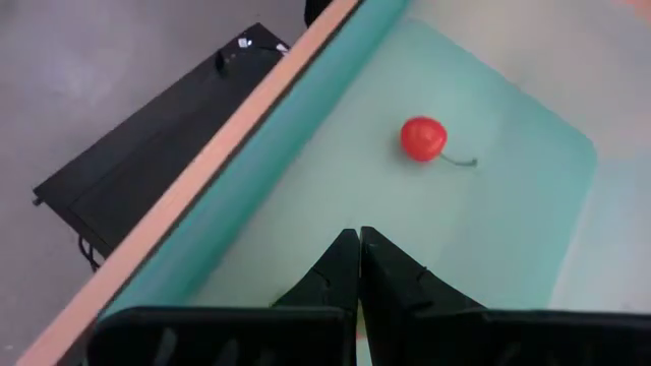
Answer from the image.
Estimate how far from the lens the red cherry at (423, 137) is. About 17.7 cm
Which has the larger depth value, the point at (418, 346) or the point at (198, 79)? The point at (198, 79)
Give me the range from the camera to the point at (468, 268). About 18.1 cm
